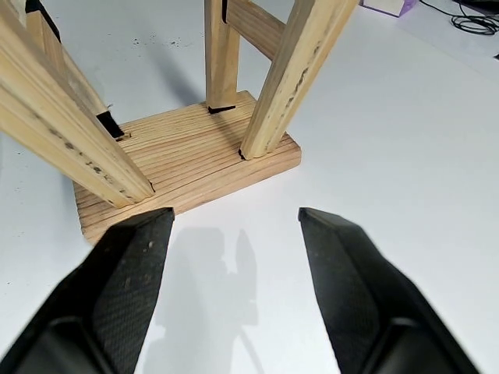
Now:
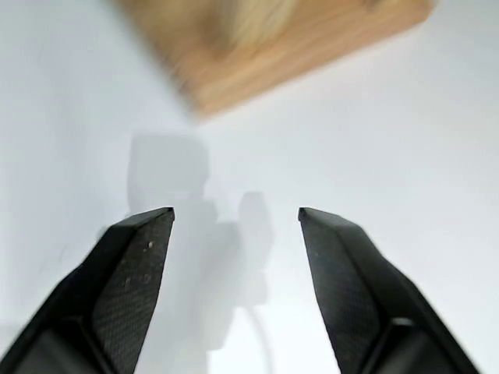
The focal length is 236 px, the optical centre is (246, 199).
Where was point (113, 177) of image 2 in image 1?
hidden
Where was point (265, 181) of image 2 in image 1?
[237, 280]
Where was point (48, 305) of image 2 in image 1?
on the gripper
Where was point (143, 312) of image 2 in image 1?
on the gripper
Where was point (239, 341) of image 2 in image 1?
out of view
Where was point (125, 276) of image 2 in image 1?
on the gripper
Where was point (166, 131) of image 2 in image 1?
[170, 252]
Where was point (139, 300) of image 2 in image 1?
on the gripper
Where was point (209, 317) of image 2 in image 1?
out of view
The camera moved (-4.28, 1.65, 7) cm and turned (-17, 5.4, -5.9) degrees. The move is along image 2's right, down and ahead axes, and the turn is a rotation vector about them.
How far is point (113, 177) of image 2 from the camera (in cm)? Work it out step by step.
Same point in image 1: hidden, so can't triangulate
Estimated depth ≈ 13.1 cm
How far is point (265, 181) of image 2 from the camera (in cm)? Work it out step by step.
Same point in image 1: (237, 280)
Lens distortion: small
Without the rotation = (237, 280) rotated by (17, -5.4, 5.9) degrees = (211, 205)
Parallax in x = 211 - 265 = -54 px
Pixels from centre = 211 - 246 = -35 px
Depth = (focal length · move right - pixels from centre · move ahead) / parallax = (236 · (-4.28) - (-35) · 7) / (-54) = (-1010.08 - (-245)) / (-54) = -765.08 / (-54) = 14.2 cm
